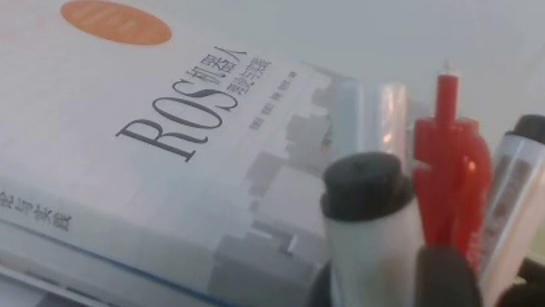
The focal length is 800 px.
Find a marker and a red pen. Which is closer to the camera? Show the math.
Marker: at (532, 167), depth ≈ 18.6 cm
Red pen: at (452, 180), depth ≈ 15.3 cm
Depths: 15.3 < 18.6
Closer to the camera: red pen
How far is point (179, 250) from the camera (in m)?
0.243
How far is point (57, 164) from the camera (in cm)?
25.6
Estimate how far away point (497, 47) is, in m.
0.443
